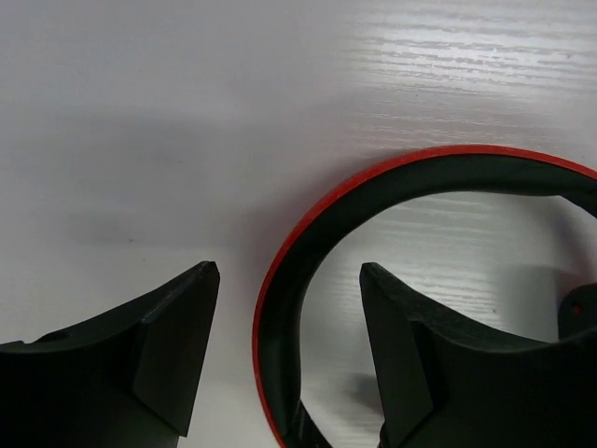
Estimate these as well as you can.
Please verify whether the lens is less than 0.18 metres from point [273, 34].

yep

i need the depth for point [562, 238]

Roughly 0.163 metres.

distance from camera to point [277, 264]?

It's about 0.138 metres away.

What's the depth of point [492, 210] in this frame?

Estimated at 0.159 metres.

